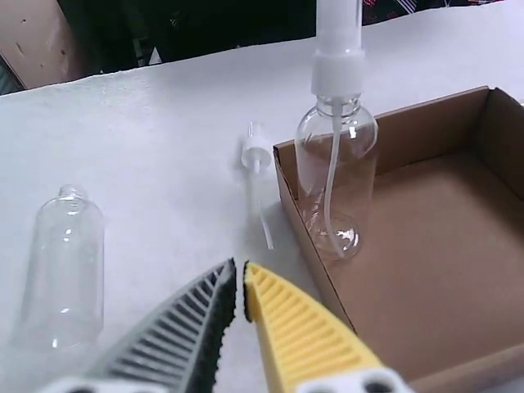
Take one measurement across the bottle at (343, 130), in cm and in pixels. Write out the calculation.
Physical size ≈ 3.8 cm
Endpoints: (297, 130), (377, 130)
Apparent size = 377 − 297 = 80 px
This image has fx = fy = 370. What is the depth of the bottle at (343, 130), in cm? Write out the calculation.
Distance from the camera = focal length × physical size / apparent size = 370 × 3.8 / 80 = 17.6 cm
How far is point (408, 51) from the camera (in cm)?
38.3
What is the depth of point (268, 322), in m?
0.102
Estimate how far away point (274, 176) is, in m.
0.287
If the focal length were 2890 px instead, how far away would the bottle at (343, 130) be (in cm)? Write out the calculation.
Distance from the camera = focal length × physical size / apparent size = 2890 × 3.8 / 80 = 137.3 cm
